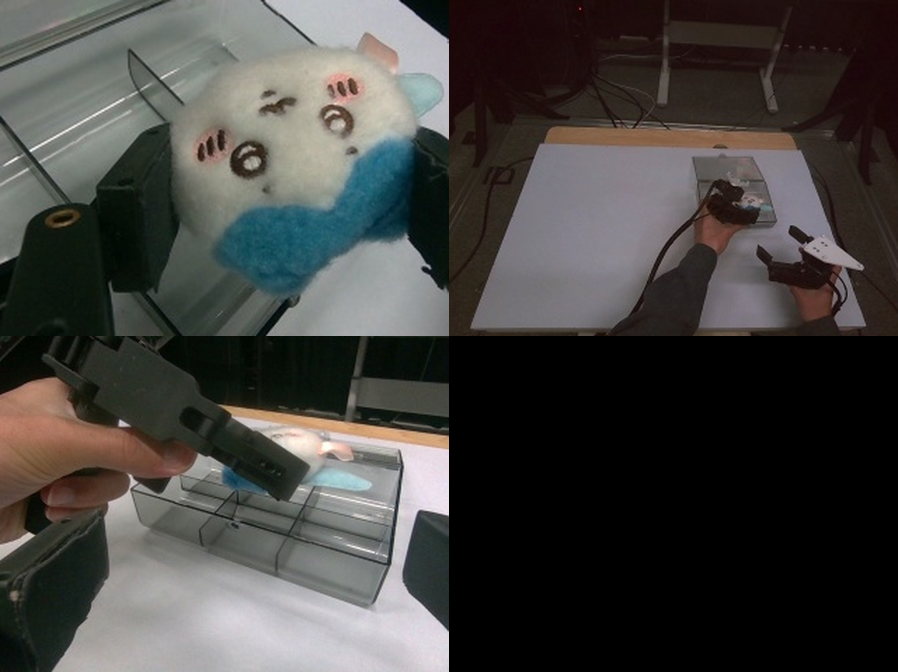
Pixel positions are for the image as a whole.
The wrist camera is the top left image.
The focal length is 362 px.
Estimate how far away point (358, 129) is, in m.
0.070
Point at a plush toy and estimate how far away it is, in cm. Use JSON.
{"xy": [300, 173], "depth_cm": 6.6}
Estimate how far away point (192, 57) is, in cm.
20.0
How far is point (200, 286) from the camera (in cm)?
14.3
